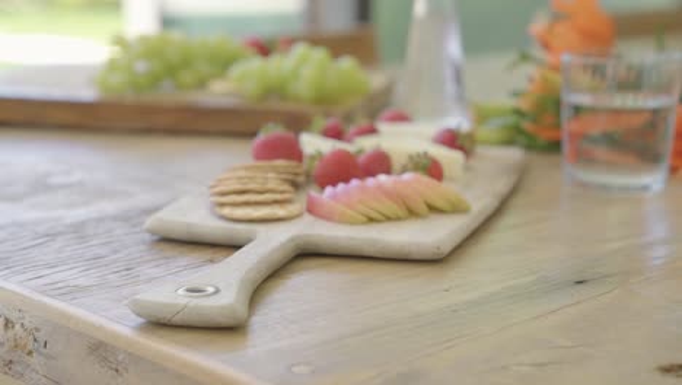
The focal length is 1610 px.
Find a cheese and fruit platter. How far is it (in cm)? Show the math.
Location: (327, 206)
Endpoints: (128, 302), (522, 150)
Size in the image = √((522 - 128)² + (302 - 150)²) = 422 px
Real size ≈ 30.9 cm
Distance = focal length × real size / size in the image = 1610 × 30.9 / 422 = 117.9 cm
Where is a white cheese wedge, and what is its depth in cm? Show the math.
Location: (411, 148)
Endpoints: (357, 137), (464, 164)
Size in the image = √((464 - 357)² + (164 - 137)²) = 110 px
Real size ≈ 9.0 cm
Distance = focal length × real size / size in the image = 1610 × 9.0 / 110 = 131.7 cm
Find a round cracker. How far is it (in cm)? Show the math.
Location: (261, 212)
Endpoints: (216, 212), (302, 210)
Size in the image = √((302 - 216)² + (212 - 210)²) = 86 px
Real size ≈ 6.2 cm
Distance = focal length × real size / size in the image = 1610 × 6.2 / 86 = 116.1 cm
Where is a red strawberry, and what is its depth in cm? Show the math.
Location: (335, 168)
Endpoints: (314, 175), (356, 162)
Size in the image = √((356 - 314)² + (175 - 162)²) = 44 px
Real size ≈ 3.4 cm
Distance = focal length × real size / size in the image = 1610 × 3.4 / 44 = 124.4 cm
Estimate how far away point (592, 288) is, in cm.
104.9
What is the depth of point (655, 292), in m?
1.043
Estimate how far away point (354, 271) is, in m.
1.080
